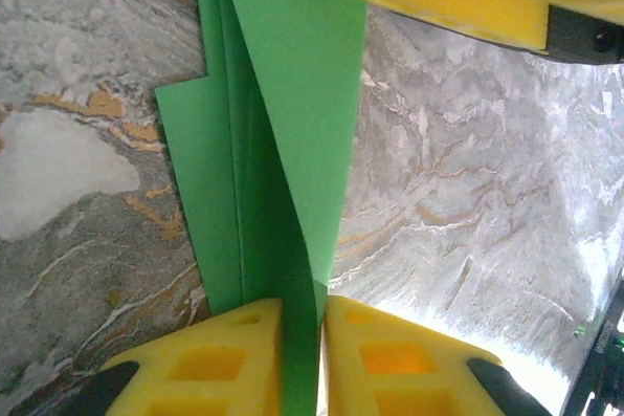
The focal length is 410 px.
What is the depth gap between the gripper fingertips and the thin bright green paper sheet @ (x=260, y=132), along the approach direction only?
0.4 in

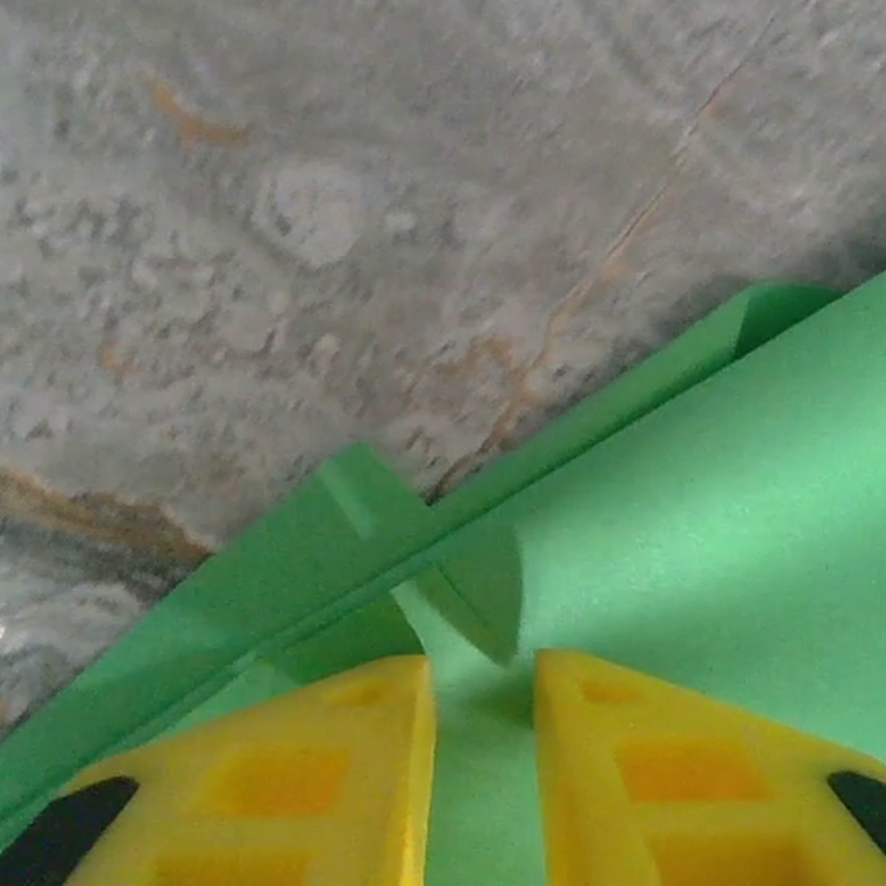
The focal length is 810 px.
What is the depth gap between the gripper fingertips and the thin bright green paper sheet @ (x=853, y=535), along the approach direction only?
0.4 in

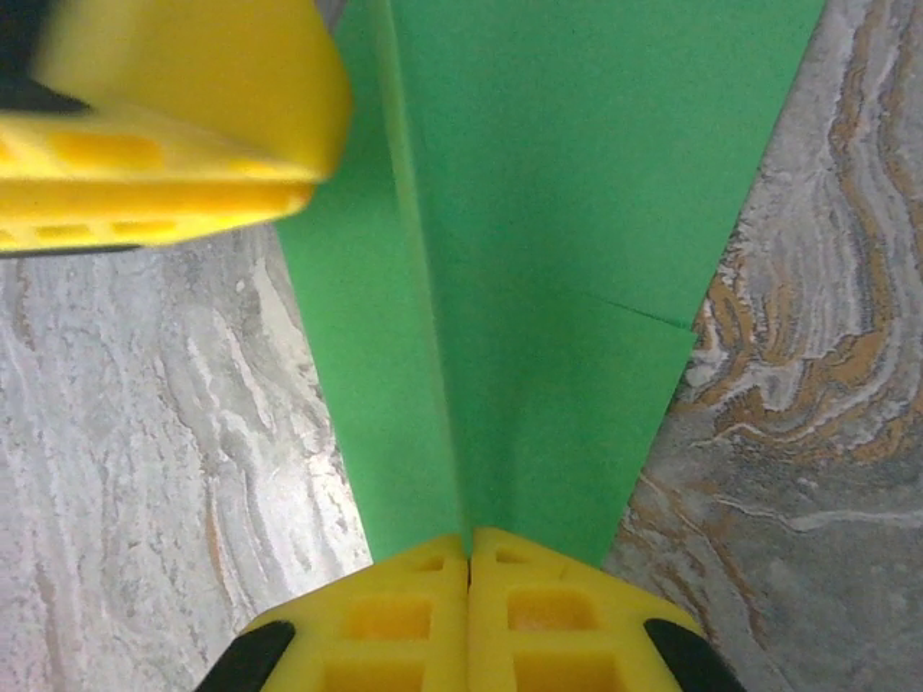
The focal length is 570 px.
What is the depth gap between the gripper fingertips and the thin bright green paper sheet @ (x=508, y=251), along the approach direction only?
1.5 in

